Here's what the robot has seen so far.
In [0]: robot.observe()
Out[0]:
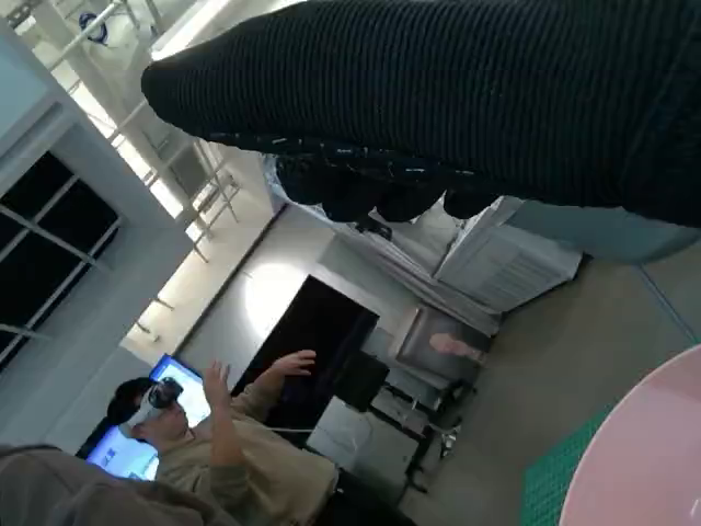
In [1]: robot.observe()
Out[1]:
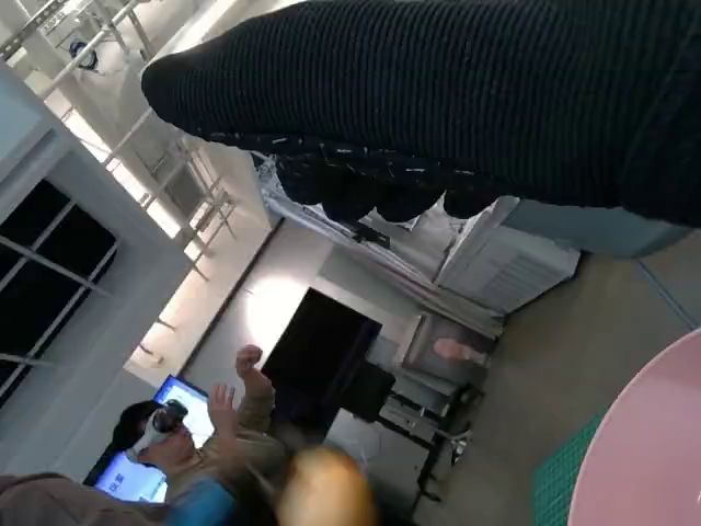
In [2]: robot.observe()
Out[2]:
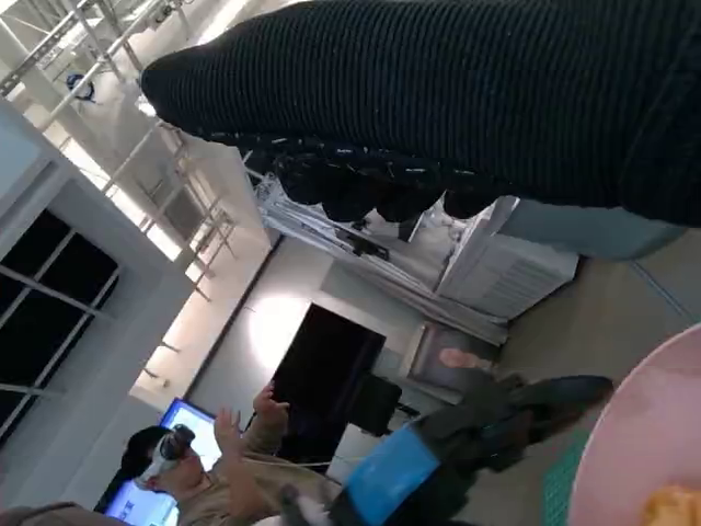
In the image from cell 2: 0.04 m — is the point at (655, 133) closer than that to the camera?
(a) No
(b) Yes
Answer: (a)
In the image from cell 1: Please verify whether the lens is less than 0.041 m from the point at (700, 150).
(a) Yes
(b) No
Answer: (b)
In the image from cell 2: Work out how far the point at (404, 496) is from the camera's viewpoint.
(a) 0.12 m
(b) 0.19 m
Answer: (b)
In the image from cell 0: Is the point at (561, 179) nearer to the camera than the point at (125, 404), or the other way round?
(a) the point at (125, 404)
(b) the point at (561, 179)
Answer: (b)
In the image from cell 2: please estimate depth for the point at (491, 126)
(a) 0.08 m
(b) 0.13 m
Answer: (a)
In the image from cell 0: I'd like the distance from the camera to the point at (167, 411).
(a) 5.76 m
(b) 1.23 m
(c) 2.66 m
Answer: (b)
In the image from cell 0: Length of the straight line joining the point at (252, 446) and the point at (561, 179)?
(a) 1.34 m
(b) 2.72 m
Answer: (a)
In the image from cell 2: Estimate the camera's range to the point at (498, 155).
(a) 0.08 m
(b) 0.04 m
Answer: (a)
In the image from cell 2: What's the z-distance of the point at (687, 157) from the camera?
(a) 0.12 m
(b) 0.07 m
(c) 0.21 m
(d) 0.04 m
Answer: (b)
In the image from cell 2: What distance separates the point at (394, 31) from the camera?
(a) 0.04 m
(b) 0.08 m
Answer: (b)
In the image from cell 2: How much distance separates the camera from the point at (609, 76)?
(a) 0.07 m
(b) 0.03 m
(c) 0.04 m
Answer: (a)
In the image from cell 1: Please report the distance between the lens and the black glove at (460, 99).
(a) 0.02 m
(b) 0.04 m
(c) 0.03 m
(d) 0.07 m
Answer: (d)
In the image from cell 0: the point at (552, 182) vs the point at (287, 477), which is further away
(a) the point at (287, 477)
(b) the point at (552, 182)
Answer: (a)
